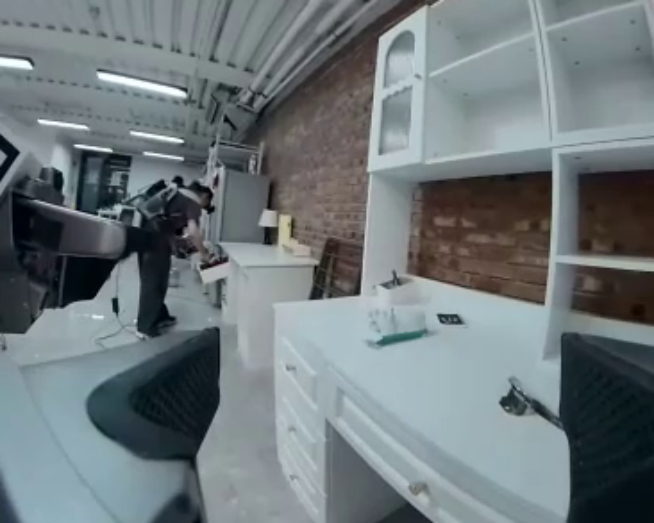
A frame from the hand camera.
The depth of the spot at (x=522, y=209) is 76.9 cm.
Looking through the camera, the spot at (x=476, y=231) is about 94.4 cm away.
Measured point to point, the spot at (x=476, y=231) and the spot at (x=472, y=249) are 7.4 cm apart.
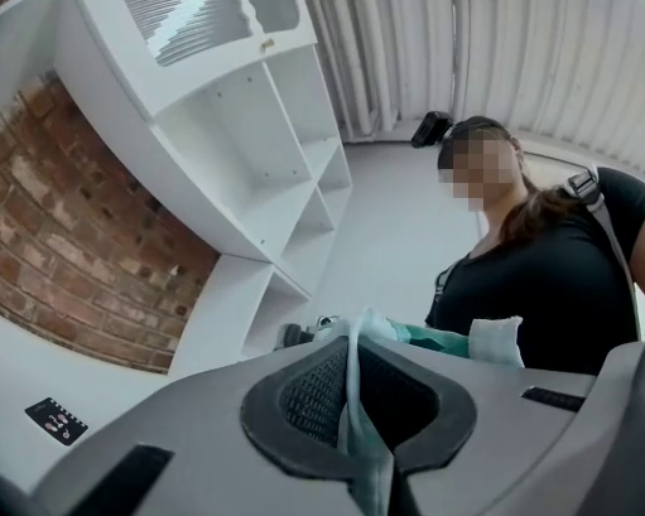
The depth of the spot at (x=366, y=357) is 9.6 cm.
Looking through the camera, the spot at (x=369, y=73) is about 95.1 cm away.
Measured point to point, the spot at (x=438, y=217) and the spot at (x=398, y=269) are 43.0 cm apart.
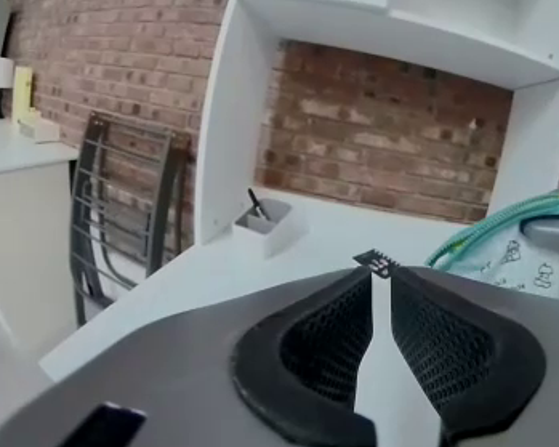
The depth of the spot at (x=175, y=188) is 88.3 cm.
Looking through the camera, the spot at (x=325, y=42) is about 50.8 cm away.
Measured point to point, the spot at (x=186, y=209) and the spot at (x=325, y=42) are 73.0 cm apart.
